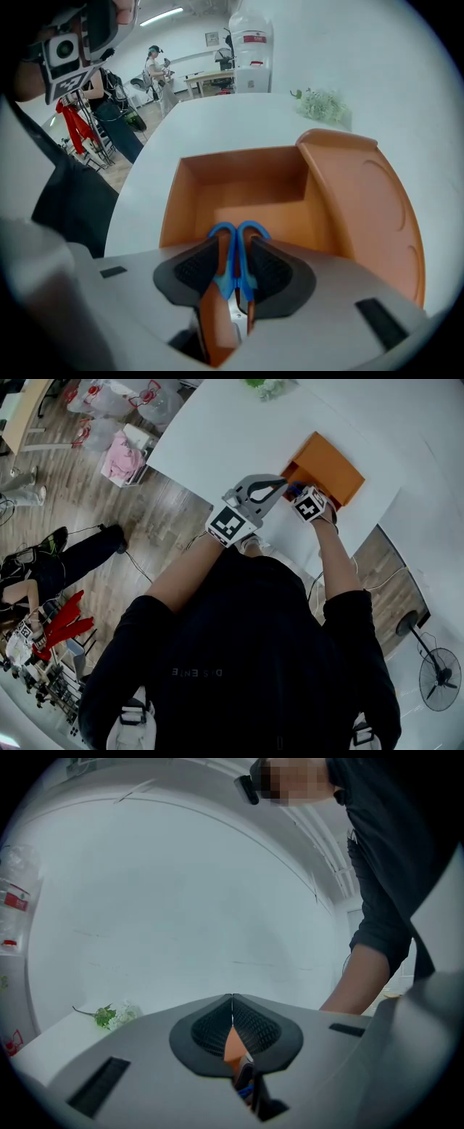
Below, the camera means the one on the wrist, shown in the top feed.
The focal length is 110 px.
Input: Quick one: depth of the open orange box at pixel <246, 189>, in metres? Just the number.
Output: 0.138
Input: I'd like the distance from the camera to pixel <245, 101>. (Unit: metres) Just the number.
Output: 0.309
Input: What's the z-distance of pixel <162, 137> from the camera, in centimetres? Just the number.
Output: 22.9
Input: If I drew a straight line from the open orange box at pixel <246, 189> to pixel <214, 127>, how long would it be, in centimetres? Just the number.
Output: 17.3
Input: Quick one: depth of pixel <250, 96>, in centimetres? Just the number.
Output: 34.4
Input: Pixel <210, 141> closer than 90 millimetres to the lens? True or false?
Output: false
